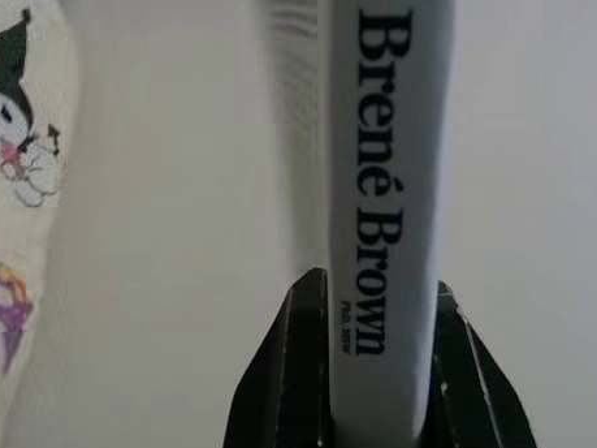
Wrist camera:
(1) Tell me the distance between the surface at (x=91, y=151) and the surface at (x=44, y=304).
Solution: approx. 25.2 centimeters
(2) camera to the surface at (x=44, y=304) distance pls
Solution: approx. 76.6 centimeters
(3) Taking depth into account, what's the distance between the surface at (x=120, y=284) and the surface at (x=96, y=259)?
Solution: approx. 5.3 centimeters
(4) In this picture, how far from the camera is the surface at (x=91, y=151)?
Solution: approx. 87.4 centimeters
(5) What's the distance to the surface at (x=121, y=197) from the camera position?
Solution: approx. 84.4 centimeters
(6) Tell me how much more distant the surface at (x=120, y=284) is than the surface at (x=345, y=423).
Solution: approx. 72.0 centimeters
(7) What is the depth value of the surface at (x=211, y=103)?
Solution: approx. 91.7 centimeters
